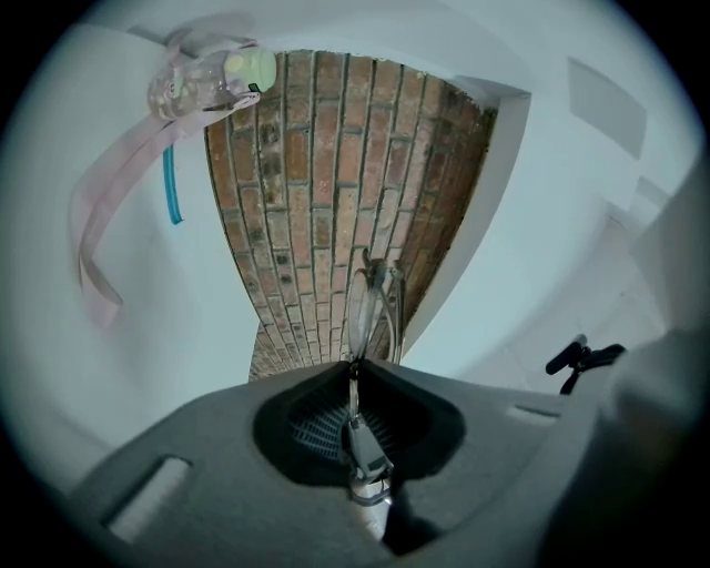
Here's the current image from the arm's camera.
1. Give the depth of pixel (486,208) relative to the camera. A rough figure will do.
Roughly 35 centimeters.
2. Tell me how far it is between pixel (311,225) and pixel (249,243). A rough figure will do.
Roughly 18 centimeters.
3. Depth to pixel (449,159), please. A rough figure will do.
Roughly 36 centimeters.
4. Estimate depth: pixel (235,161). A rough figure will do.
Roughly 28 centimeters.
